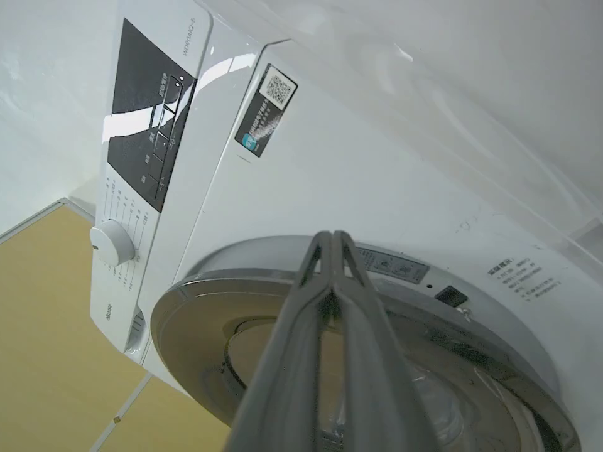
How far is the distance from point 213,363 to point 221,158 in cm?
29.5

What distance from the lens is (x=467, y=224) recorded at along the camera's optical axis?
0.708 ft

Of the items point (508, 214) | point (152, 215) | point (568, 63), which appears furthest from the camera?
point (568, 63)

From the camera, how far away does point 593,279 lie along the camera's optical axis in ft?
0.684

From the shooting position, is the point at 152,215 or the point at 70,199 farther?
the point at 70,199

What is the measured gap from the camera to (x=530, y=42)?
1.689ft

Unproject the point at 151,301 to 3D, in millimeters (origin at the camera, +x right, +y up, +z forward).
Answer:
(-213, -108, 458)

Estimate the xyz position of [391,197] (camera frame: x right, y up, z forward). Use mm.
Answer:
(67, 22, 225)

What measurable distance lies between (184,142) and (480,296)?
30.2cm

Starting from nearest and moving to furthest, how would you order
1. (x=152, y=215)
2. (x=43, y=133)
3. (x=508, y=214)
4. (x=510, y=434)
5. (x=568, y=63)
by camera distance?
1. (x=508, y=214)
2. (x=510, y=434)
3. (x=152, y=215)
4. (x=568, y=63)
5. (x=43, y=133)

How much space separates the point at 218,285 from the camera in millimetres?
286

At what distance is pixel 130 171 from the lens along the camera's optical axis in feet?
1.117

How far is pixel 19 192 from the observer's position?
58.64 inches

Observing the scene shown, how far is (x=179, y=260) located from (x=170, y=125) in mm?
163

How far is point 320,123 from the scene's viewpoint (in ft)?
0.717

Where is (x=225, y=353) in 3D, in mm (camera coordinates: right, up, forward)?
(-99, -168, 417)

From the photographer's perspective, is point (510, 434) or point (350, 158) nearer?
point (350, 158)

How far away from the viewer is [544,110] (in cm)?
56.6

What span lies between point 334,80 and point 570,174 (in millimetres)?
681

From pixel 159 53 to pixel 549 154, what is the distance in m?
0.731

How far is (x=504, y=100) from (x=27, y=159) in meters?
1.744

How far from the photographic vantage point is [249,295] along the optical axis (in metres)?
0.279

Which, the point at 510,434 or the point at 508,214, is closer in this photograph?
the point at 508,214
